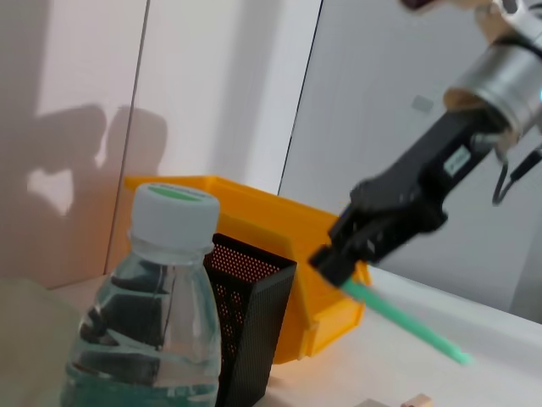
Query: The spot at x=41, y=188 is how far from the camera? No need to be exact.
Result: about 17 inches
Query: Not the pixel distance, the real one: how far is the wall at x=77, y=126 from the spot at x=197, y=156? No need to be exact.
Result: about 8 inches
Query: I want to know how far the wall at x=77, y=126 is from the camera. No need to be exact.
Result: about 18 inches
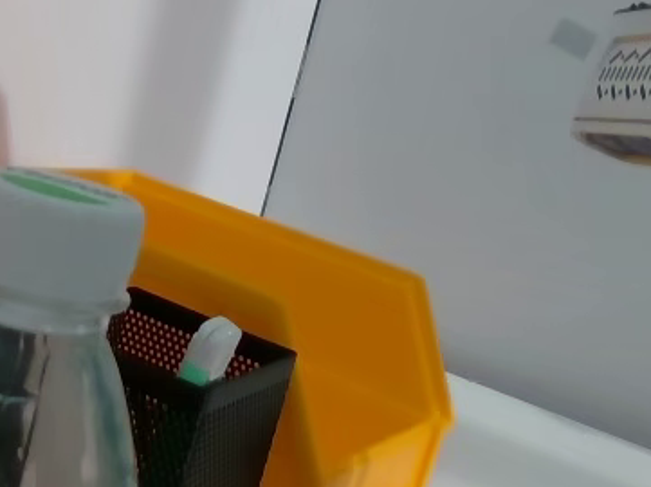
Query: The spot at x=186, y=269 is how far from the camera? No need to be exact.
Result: about 16 inches
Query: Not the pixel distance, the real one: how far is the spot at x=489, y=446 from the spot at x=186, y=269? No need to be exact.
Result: about 13 inches
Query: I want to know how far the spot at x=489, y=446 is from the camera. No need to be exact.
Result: about 27 inches
